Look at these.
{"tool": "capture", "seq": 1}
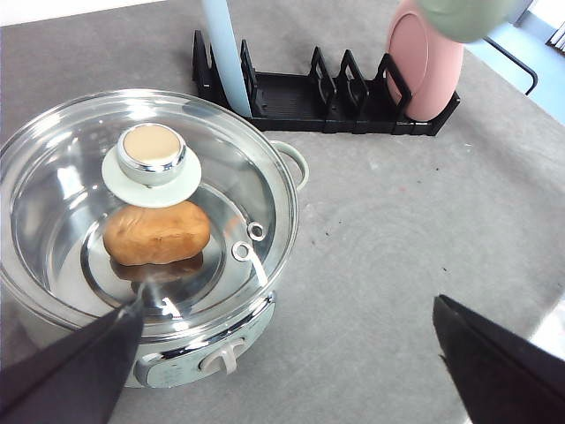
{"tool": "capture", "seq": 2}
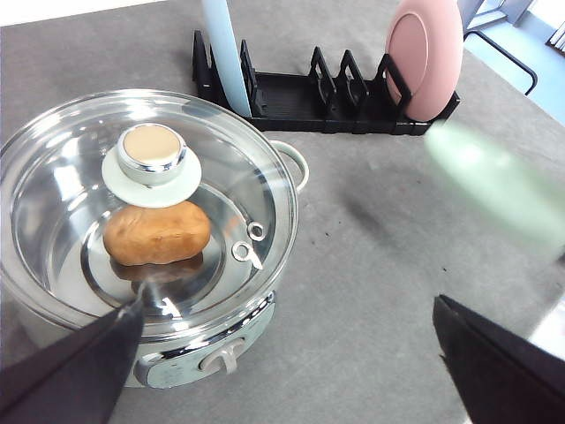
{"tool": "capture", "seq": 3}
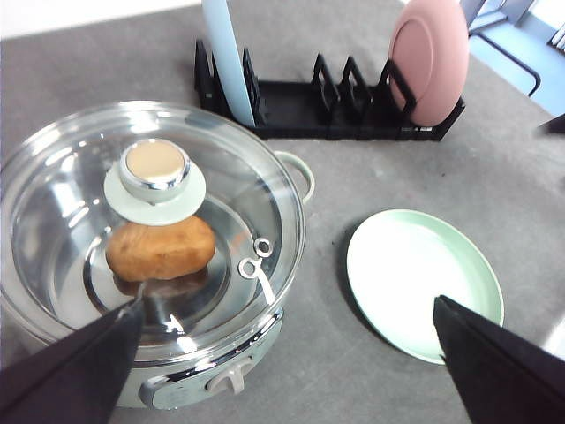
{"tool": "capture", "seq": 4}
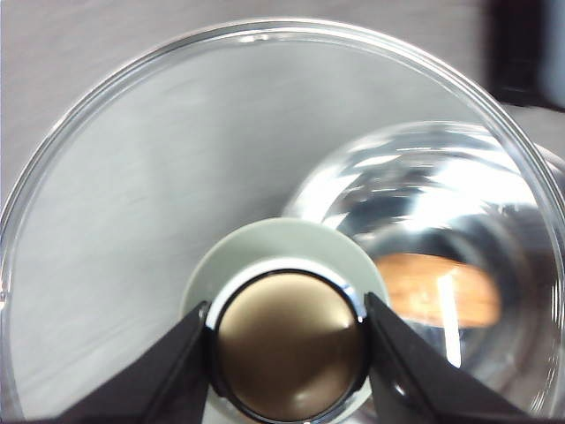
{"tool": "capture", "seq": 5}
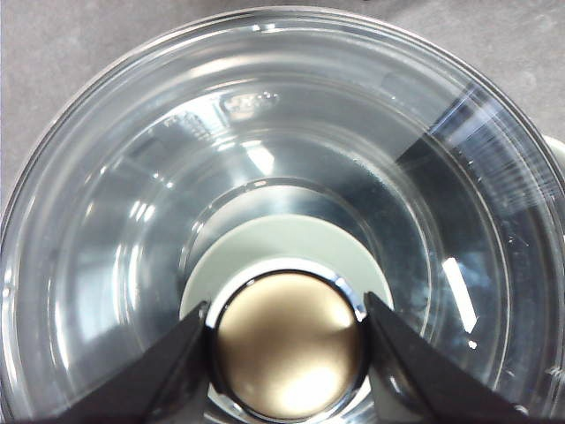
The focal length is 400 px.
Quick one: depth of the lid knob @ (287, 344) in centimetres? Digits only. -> 11.1
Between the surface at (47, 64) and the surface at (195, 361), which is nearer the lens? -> surface at (195, 361)
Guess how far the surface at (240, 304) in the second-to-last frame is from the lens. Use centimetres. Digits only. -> 10.4
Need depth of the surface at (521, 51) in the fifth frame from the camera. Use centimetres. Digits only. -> 31.8
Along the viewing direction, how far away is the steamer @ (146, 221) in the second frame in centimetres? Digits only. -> 36.1
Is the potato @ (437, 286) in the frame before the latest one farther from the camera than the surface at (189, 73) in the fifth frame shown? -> yes
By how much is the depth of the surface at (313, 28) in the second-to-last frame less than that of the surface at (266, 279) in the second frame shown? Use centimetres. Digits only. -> 14.1
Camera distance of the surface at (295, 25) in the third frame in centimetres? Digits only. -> 82.0
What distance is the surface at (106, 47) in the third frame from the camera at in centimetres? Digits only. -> 64.0
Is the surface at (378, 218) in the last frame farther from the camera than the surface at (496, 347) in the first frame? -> yes
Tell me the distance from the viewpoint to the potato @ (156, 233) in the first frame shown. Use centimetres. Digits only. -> 36.2
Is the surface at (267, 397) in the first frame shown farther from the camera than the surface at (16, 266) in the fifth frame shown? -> yes
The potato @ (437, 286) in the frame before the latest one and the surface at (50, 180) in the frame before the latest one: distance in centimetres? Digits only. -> 41.1
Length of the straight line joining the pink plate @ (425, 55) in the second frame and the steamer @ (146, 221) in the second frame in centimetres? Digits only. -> 44.7
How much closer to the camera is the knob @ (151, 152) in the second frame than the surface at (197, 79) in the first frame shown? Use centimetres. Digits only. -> 31.6
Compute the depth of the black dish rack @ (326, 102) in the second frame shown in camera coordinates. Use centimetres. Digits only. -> 63.2
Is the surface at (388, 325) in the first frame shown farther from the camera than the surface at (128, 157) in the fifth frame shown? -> yes
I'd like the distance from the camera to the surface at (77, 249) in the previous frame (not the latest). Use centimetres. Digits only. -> 42.7
